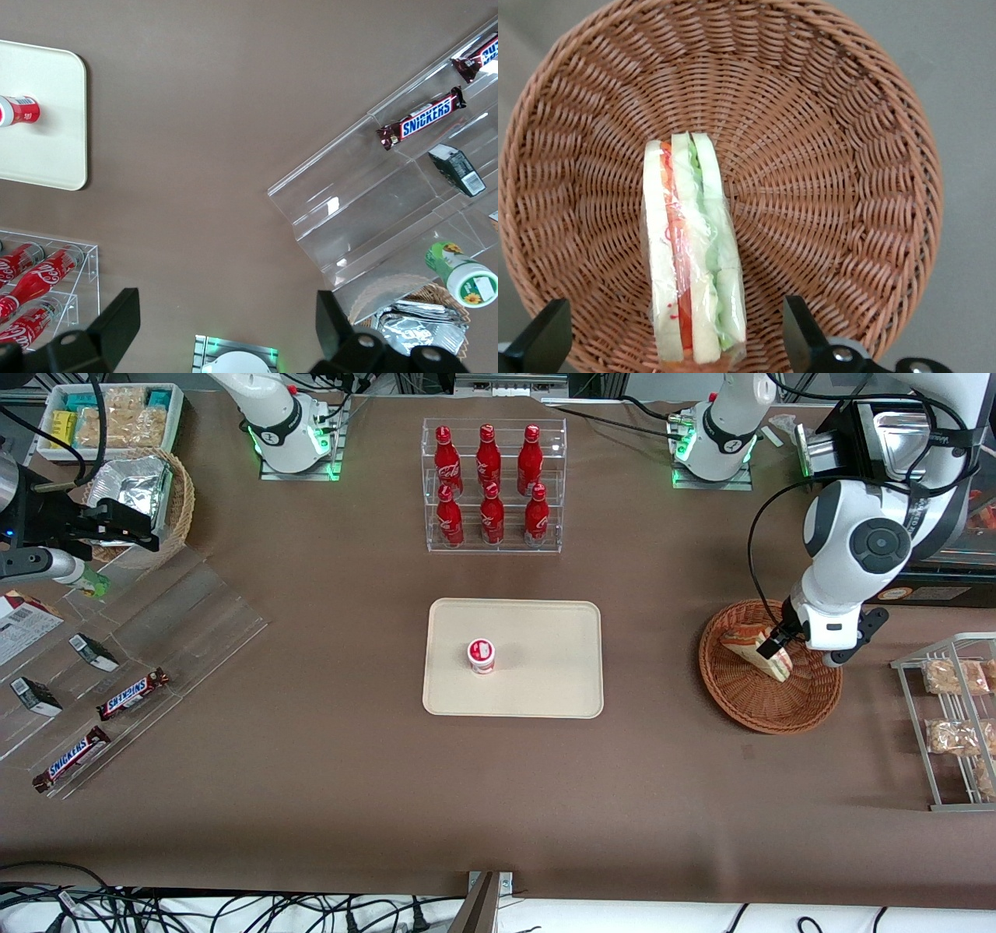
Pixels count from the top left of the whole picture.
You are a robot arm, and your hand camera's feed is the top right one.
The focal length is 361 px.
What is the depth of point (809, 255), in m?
0.27
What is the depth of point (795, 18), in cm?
23.1
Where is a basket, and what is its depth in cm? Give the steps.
Position in the image: (847, 128)
Edges: (498, 181), (940, 181)
Size in pixels = 940 − 498 = 442 px
Physical size ≈ 29.0 cm
Distance = focal length × physical size / size in pixels = 361 × 29.0 / 442 = 23.7 cm
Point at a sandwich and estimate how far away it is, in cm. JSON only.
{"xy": [691, 259], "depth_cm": 19.5}
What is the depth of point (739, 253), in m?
0.28
